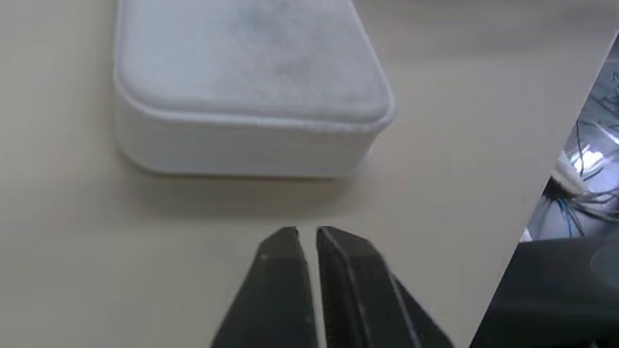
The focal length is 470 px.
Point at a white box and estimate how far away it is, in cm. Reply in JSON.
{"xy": [246, 56], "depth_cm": 12.8}
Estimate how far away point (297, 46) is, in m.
0.135
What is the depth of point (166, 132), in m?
0.120
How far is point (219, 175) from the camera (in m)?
0.140
